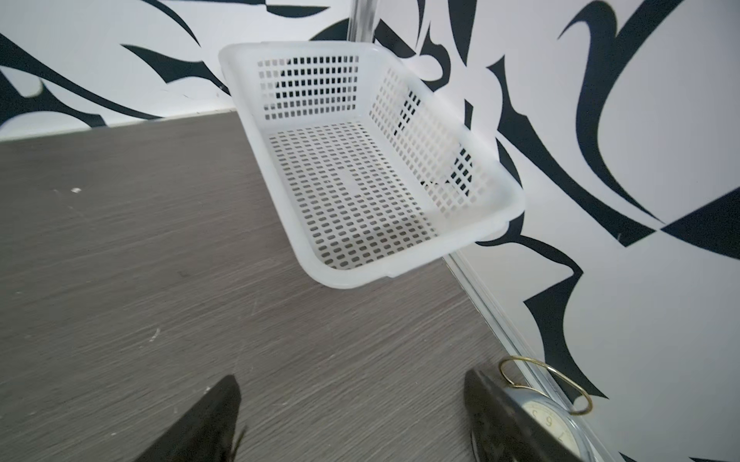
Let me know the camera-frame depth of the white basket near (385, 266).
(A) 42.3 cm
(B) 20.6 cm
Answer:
B
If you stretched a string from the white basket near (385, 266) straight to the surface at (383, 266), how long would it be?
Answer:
0.2 cm.
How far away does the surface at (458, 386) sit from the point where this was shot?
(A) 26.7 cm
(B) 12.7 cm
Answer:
A
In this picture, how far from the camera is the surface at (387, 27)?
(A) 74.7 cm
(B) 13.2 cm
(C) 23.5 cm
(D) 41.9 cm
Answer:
D
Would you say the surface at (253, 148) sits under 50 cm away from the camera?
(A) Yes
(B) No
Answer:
A
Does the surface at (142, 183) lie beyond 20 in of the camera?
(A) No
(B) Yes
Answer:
A
